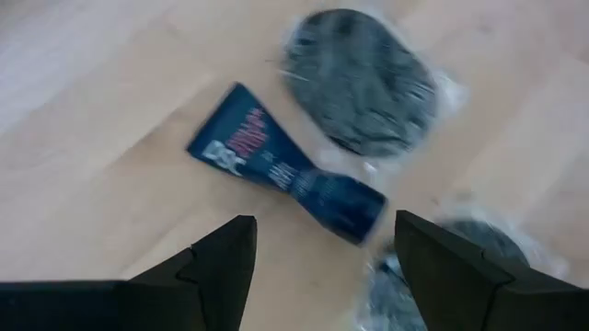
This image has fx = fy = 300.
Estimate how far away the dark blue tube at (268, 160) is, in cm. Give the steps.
Actual span ≈ 9.3 cm
Opposite edges: (211, 115), (365, 237)
Span in pixels = sqrt((365 - 211)^2 + (237 - 115)^2) = 196 px
Distance from the camera = focal length * actual span / span in pixels = 300 * 9.3 / 196 = 14.2 cm
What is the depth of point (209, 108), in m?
0.161
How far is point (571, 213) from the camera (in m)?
0.177
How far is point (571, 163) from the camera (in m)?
0.182
